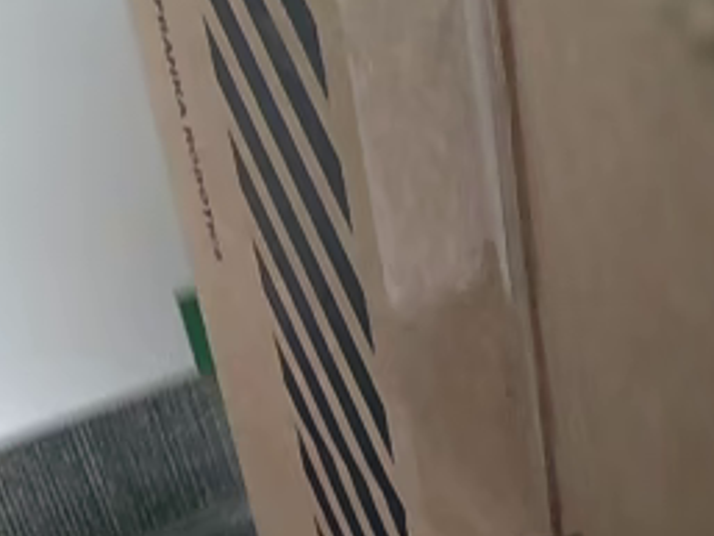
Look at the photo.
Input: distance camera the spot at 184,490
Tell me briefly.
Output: It's roughly 0.812 m from the lens.
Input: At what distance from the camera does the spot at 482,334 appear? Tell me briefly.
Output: 0.111 m, roughly.
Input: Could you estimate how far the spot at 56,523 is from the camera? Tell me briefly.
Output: It's 0.770 m away.
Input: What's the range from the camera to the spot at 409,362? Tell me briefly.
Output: 0.127 m from the camera.
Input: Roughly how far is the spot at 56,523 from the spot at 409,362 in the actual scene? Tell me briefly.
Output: That's roughly 0.698 m.
